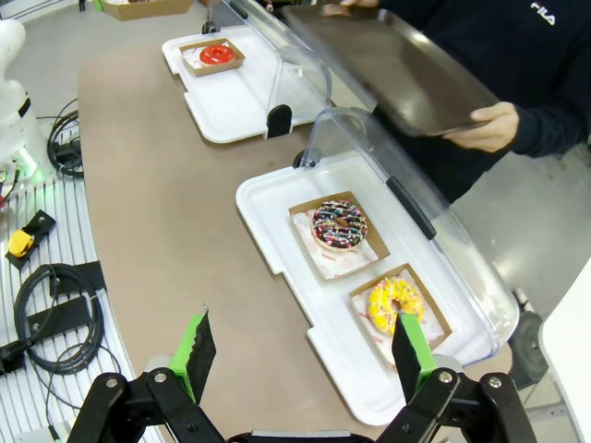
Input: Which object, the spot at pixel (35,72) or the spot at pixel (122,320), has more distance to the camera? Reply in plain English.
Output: Farther: the spot at pixel (35,72)
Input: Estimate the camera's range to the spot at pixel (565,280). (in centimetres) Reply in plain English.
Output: Estimated at 185.2 cm.
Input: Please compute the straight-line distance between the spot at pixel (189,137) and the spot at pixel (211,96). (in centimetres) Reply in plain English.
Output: About 14.1 cm, straight-line.
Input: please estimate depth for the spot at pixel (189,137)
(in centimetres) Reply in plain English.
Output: The depth is 64.6 cm.
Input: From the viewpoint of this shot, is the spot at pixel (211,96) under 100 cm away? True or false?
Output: True.
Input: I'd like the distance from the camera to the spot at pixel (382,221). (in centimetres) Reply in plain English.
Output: I'd estimate 61.2 cm.
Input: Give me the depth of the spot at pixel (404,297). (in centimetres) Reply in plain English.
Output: About 50.3 cm.
